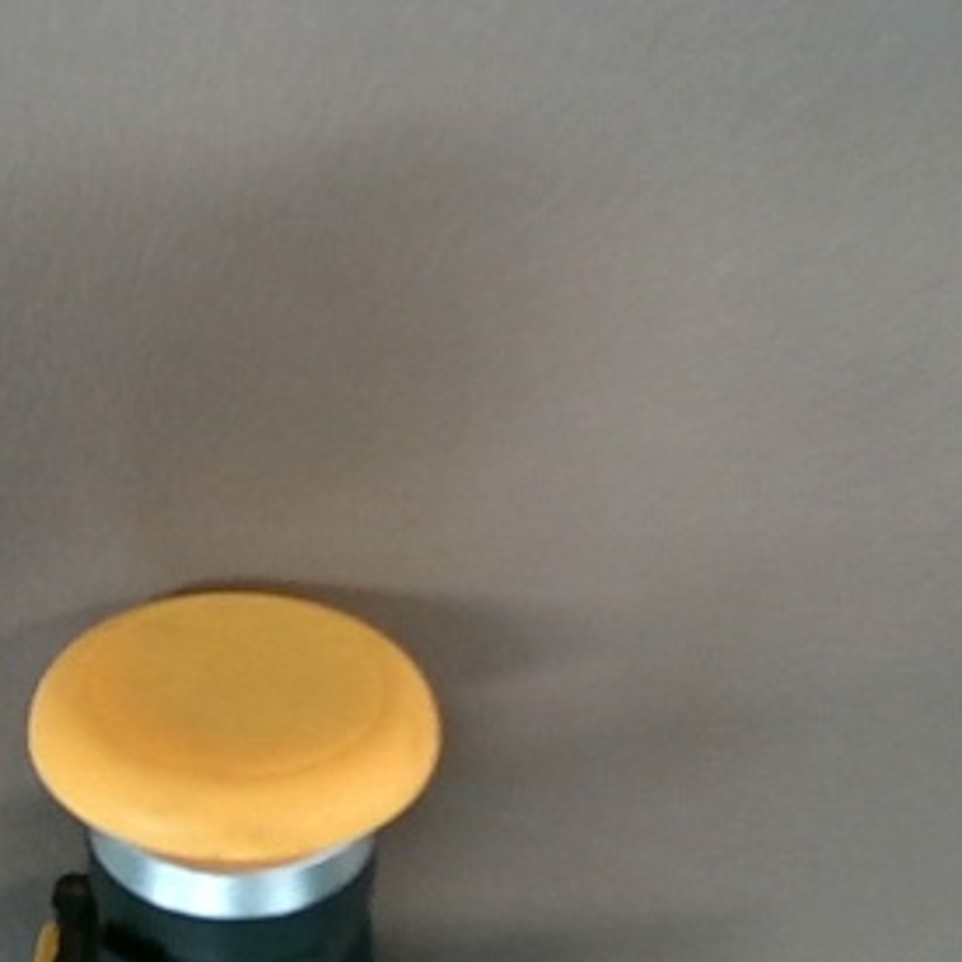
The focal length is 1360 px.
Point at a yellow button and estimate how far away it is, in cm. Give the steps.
Position in the image: (218, 725)
Opposite edges: (29, 729), (439, 729)
Size in the image = 439 - 29 = 410 px
Physical size ≈ 3.9 cm
Distance = focal length × physical size / size in the image = 1360 × 3.9 / 410 = 12.9 cm
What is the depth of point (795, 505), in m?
0.139
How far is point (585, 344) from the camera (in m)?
0.133
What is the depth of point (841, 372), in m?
0.133
